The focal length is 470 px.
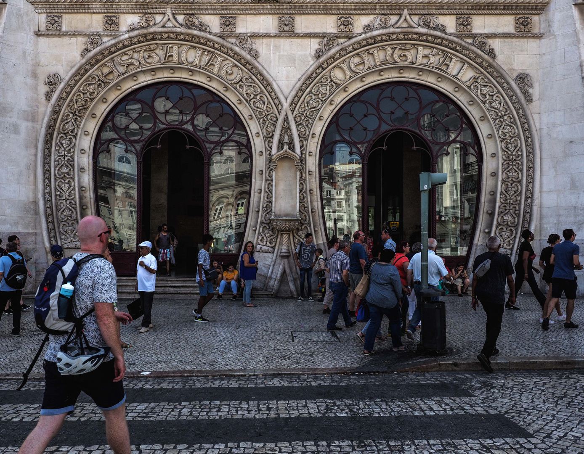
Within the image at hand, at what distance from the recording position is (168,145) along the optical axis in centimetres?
2281

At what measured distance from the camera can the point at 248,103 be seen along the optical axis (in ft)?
45.8

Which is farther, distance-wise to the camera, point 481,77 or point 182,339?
point 481,77

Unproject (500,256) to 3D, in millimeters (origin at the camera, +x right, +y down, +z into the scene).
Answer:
(2988, 418, 6723)

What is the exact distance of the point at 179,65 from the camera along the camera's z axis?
45.8 ft

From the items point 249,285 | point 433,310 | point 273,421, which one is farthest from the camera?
point 249,285

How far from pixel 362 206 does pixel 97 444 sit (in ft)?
38.0

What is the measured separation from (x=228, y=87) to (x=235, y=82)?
26cm

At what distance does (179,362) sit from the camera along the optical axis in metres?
6.73

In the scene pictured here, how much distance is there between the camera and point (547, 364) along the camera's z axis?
21.2ft

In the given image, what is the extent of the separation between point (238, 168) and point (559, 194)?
9312 mm

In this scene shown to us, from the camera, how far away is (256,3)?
13.7 meters

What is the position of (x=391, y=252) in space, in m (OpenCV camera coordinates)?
(1.51, 0.39, 7.16)

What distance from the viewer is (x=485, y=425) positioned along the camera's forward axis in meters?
4.37

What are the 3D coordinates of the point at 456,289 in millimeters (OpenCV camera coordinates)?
(4812, 1830, 13766)

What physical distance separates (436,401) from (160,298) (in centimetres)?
955

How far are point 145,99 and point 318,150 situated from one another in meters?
5.53

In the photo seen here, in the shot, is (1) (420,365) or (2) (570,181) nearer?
(1) (420,365)

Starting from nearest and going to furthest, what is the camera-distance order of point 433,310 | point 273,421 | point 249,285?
point 273,421, point 433,310, point 249,285

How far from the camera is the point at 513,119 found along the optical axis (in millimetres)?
13711

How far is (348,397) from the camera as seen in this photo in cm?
528

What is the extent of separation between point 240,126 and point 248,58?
1.96 metres

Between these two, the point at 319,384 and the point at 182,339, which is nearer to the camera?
the point at 319,384
